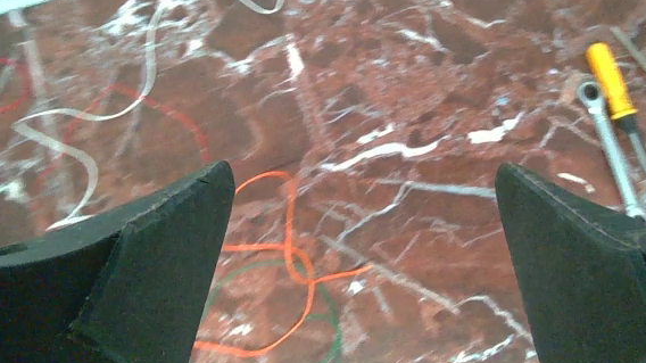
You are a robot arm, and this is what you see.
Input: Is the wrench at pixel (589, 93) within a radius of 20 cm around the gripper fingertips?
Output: No.
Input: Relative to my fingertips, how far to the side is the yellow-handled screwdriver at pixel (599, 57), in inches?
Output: right 8.6
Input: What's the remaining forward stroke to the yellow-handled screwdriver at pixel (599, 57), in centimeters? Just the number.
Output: 22.0
